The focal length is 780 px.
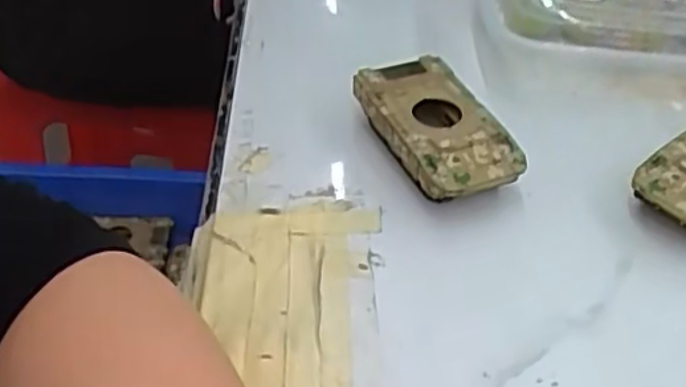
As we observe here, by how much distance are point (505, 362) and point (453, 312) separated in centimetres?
3.0

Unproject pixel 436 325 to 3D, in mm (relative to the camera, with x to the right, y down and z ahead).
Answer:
(38, 53, 312)

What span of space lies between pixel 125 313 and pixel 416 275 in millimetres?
130

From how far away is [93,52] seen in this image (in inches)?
35.50

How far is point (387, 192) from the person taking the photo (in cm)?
37.2

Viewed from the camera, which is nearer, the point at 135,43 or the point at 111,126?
the point at 135,43

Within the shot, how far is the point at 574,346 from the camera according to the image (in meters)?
0.307

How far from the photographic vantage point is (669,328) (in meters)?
0.317

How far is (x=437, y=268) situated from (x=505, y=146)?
7.2 centimetres

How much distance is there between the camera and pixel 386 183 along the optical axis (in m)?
0.376

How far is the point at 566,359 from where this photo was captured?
30.2cm

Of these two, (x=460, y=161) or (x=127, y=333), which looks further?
(x=460, y=161)

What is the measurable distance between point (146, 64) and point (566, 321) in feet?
2.241

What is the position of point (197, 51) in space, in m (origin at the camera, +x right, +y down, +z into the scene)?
(-0.151, -0.149, 0.857)

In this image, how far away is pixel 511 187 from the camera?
1.219 ft

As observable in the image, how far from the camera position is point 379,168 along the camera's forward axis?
385 mm

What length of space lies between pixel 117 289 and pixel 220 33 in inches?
23.63

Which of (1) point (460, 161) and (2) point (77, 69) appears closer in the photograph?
(1) point (460, 161)

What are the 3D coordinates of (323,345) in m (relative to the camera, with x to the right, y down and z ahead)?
(-0.007, 0.060, 0.308)

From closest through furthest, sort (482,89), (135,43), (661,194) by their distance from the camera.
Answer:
(661,194), (482,89), (135,43)

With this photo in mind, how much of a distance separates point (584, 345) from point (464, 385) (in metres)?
0.055

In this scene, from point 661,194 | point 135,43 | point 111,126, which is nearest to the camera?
point 661,194

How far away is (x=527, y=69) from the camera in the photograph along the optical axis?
1.425 feet
